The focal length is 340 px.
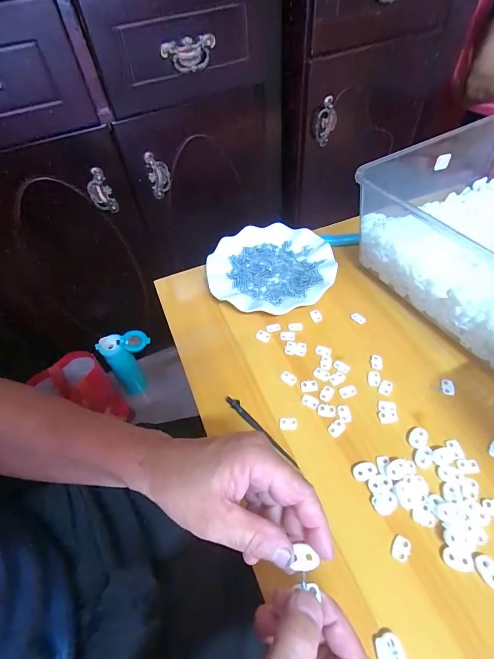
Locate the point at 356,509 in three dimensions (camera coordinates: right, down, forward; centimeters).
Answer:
(10.1, 16.5, 31.3)

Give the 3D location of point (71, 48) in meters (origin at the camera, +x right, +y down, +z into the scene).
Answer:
(-0.262, -0.420, 0.509)

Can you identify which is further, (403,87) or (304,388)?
(403,87)

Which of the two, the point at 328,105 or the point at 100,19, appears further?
the point at 328,105

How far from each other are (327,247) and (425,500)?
13.56 inches

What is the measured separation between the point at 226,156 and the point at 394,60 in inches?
14.62

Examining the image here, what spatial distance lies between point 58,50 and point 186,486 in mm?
616

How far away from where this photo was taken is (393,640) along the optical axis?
0.255 m

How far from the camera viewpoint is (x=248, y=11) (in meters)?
0.548

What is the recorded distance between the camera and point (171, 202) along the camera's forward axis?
722 mm

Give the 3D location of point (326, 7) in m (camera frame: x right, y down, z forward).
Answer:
(0.129, -0.524, 0.554)

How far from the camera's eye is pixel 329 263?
49.5 cm

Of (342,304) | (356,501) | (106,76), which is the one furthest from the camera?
(106,76)

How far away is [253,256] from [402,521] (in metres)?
0.386

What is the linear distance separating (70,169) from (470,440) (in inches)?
27.82

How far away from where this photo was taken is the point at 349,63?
63.9 centimetres

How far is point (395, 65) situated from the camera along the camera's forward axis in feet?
2.191

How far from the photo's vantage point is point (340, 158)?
76.9 cm

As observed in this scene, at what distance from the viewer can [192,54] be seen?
1.772ft

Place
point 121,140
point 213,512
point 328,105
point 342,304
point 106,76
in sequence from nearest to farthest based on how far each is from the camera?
point 213,512 → point 342,304 → point 106,76 → point 121,140 → point 328,105

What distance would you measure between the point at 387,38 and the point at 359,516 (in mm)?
786

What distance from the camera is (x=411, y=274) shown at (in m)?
0.419
